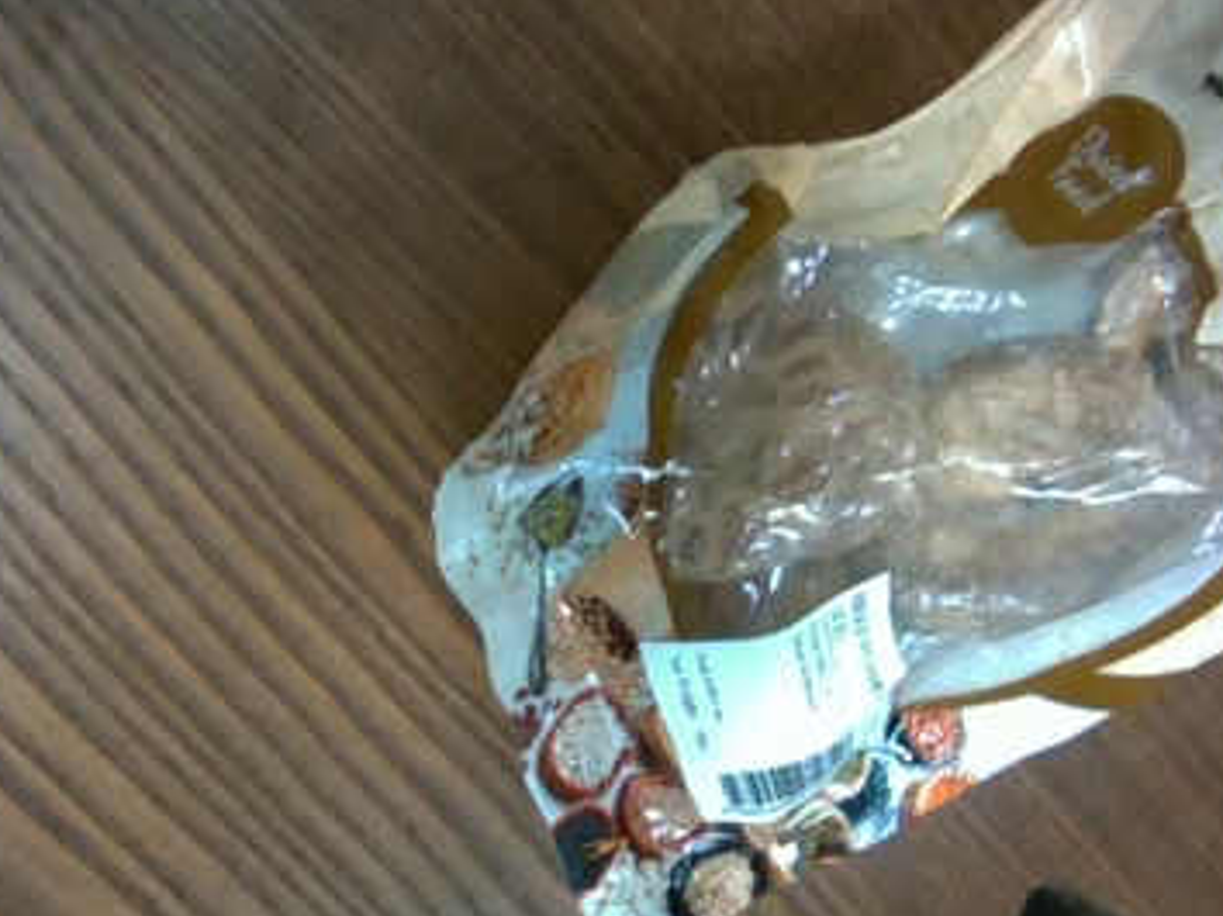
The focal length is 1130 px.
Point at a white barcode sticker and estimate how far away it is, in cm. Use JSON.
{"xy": [779, 696], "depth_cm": 17.0}
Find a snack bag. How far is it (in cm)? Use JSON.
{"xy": [1034, 378], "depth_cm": 15.4}
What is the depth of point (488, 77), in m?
0.166
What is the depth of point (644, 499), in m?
0.157
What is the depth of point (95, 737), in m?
0.197
